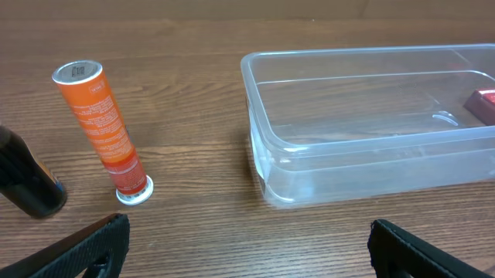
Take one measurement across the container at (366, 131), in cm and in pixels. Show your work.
Actual span ≈ 15.2 cm
Edge pixels: (367, 48), (375, 194)
Span in pixels = √((375 − 367)² + (194 − 48)²) = 146 px
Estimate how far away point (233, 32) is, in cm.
50.7
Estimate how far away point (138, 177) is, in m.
0.221
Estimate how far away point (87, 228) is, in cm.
7.8
